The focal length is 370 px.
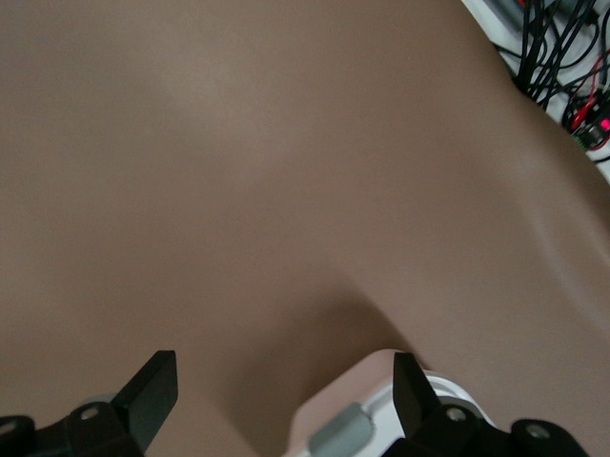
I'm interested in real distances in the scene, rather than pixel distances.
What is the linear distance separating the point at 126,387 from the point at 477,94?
1.689 feet

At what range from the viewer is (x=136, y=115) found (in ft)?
1.56

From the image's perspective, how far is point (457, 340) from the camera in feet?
1.65

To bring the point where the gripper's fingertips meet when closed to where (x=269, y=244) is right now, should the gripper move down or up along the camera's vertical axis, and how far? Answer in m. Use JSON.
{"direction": "up", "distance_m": 0.047}

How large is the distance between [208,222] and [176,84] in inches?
7.17

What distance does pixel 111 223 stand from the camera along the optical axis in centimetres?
48.2

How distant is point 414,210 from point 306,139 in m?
0.17

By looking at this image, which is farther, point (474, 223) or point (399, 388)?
point (474, 223)

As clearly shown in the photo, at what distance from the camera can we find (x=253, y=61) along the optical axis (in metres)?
0.47

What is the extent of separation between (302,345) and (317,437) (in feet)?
0.50

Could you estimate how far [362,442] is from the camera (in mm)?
341

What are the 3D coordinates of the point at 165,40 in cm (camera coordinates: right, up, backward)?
(-18.3, 24.6, -46.9)

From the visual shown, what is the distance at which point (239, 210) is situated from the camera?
19.12 inches

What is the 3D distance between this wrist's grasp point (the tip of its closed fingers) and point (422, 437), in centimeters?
8.3

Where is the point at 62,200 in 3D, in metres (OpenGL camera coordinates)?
(-0.321, 0.042, -0.479)

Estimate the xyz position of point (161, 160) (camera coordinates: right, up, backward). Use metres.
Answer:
(-0.190, 0.094, -0.479)

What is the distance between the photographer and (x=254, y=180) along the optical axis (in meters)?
0.48

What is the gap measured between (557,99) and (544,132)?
0.151 ft

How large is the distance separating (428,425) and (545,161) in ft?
1.66

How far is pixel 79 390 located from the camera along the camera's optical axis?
49.6cm

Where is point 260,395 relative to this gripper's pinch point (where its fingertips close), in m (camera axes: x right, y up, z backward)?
(-0.054, -0.160, -0.338)

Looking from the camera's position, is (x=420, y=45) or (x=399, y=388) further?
(x=420, y=45)

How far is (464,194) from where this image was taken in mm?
491

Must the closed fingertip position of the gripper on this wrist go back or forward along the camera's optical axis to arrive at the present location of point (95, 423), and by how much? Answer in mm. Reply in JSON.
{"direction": "back", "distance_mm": 64}
